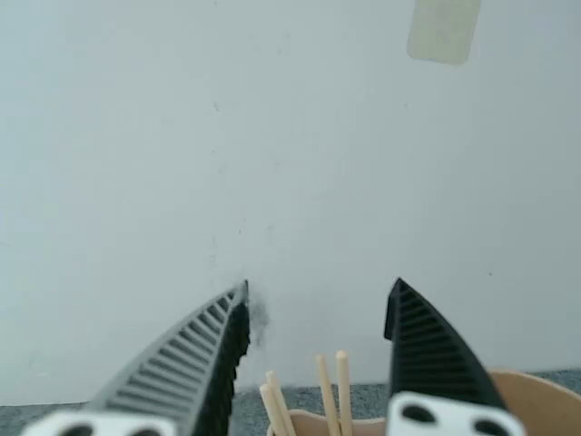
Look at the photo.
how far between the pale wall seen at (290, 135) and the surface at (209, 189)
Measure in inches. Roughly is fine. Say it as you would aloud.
Three inches.
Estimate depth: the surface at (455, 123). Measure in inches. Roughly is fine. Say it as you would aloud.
Thirteen inches.
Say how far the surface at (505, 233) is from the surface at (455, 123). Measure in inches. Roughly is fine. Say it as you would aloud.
Five inches.
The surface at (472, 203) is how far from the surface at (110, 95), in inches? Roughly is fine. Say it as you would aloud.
Twelve inches.
